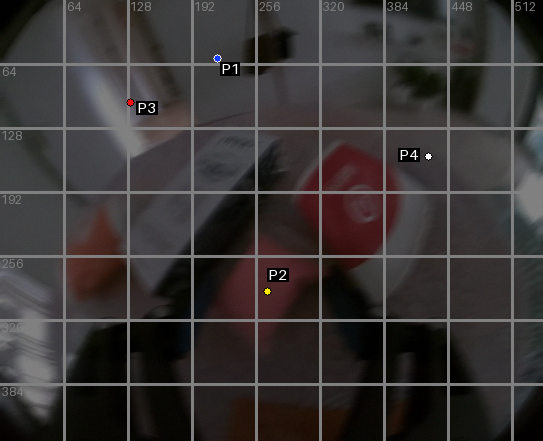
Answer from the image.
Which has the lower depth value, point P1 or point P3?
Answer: point P1
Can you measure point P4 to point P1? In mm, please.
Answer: 1493mm
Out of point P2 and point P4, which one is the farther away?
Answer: point P4
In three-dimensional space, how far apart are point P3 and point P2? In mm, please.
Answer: 3185mm
